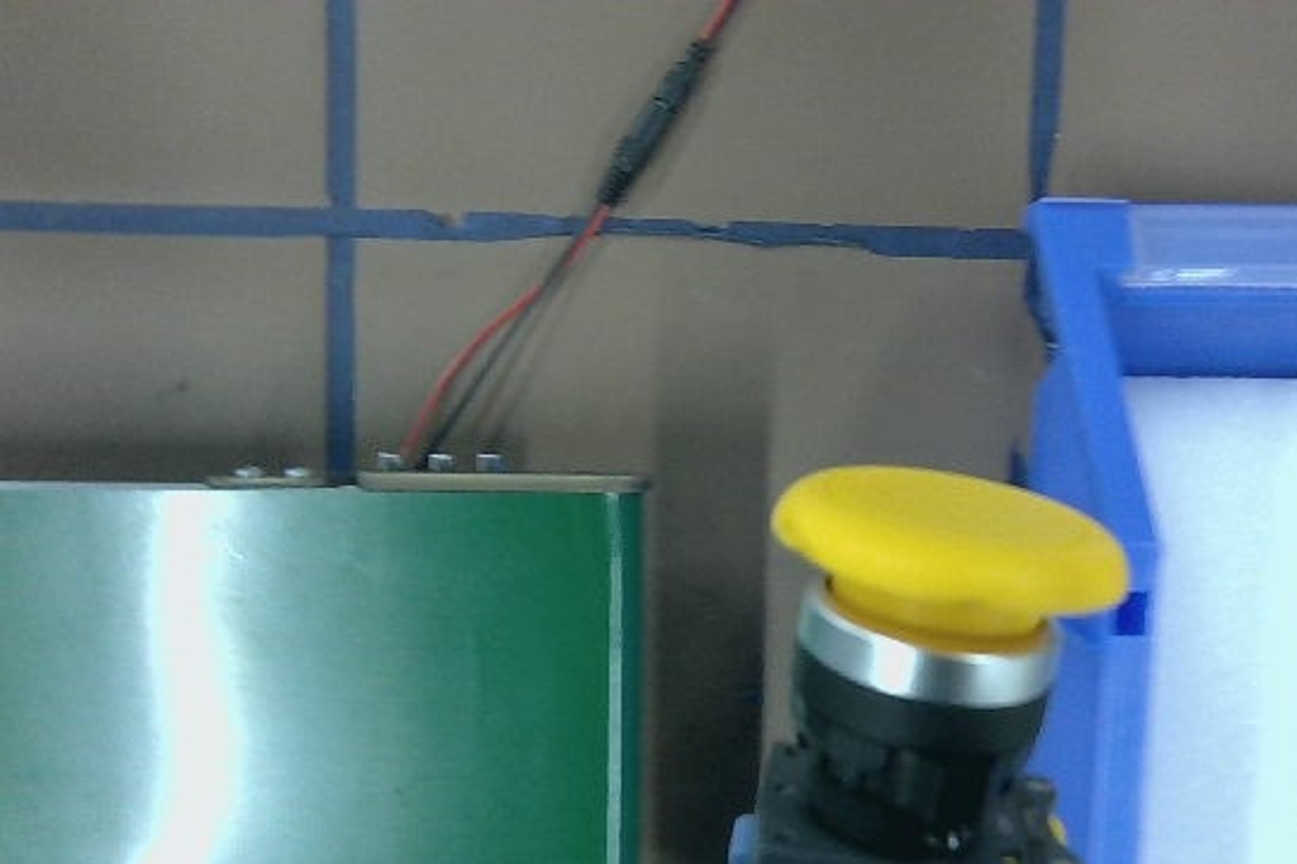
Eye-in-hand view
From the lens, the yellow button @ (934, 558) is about 12.8 cm away.
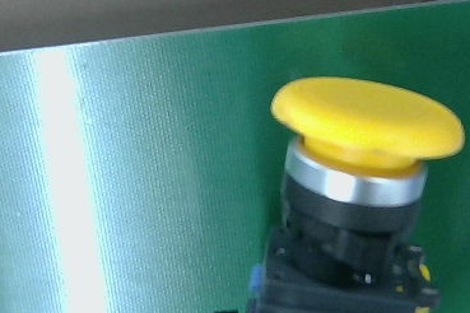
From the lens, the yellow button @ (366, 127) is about 12.9 cm away.
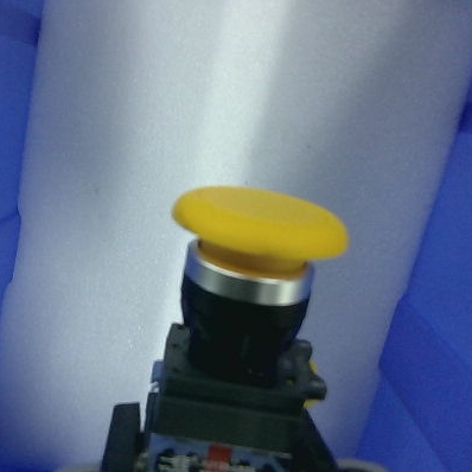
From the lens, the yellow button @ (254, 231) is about 12.9 cm away.
